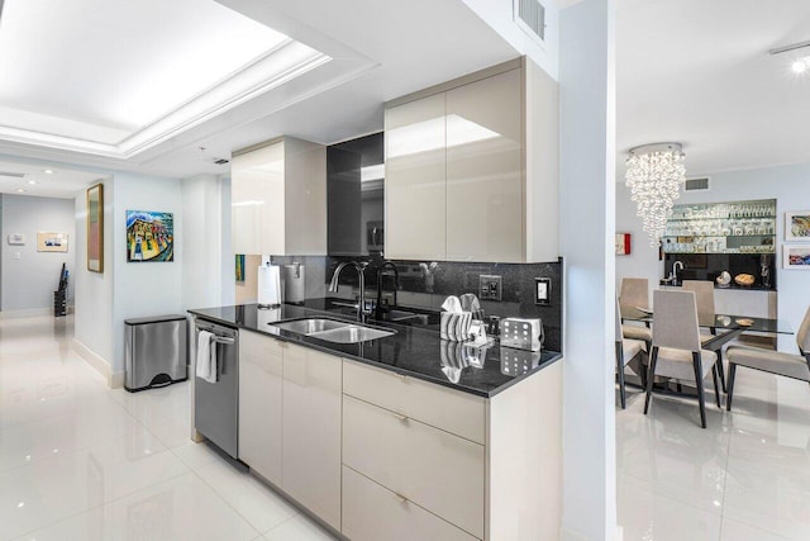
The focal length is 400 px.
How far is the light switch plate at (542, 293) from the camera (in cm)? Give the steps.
Edges: (543, 277), (543, 305)
Actual size ≈ 13.4 cm
Apparent size = 305 − 277 = 28 px
Distance from the camera = focal length × actual size ÷ apparent size = 400 × 13.4 ÷ 28 = 191.4 cm
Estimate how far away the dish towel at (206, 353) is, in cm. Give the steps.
Edges: (206, 330), (206, 381)
Actual size ≈ 34.1 cm
Apparent size = 381 − 330 = 51 px
Distance from the camera = focal length × actual size ÷ apparent size = 400 × 34.1 ÷ 51 = 267.5 cm
